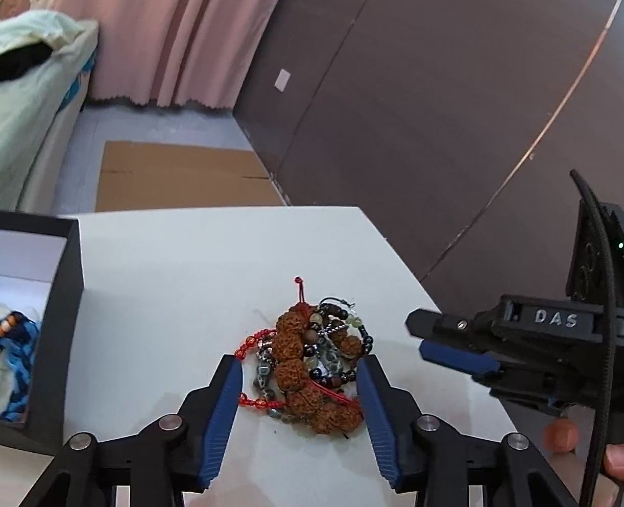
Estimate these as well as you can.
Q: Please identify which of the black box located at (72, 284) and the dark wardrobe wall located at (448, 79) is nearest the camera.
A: black box
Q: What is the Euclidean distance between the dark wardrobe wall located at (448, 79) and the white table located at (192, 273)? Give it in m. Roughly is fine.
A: 0.73
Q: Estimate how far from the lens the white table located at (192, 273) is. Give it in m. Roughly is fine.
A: 0.22
